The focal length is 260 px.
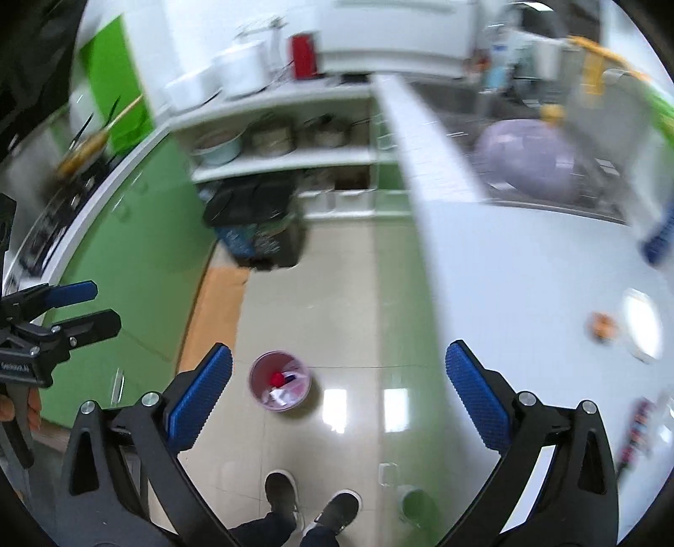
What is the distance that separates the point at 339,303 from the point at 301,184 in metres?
0.663

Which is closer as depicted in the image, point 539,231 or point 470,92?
point 539,231

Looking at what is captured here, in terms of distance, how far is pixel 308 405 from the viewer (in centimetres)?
90.1

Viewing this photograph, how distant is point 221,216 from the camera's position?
3.338 feet

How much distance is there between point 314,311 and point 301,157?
0.720 m

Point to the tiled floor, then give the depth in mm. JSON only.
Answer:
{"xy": [337, 303], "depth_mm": 1157}

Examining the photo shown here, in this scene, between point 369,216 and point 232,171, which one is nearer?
point 232,171

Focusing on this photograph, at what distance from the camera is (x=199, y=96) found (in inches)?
33.99

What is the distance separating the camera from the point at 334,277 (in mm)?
1241

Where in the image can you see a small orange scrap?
(603, 325)

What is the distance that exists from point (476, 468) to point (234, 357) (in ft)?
3.580

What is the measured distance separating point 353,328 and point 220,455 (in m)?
0.799

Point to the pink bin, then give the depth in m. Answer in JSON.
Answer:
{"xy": [279, 386], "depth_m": 0.915}

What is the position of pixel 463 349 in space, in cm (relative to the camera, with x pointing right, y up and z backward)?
(5.2, -3.1, -9.6)

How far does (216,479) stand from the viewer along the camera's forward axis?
70.4 centimetres

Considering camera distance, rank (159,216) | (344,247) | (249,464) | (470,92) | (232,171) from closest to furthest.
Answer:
(470,92)
(249,464)
(159,216)
(232,171)
(344,247)

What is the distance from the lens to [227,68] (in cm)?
72.5

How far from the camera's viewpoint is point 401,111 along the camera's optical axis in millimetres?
467

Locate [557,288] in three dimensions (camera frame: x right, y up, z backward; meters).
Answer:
(0.238, -0.016, -0.203)

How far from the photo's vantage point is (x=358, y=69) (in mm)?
727
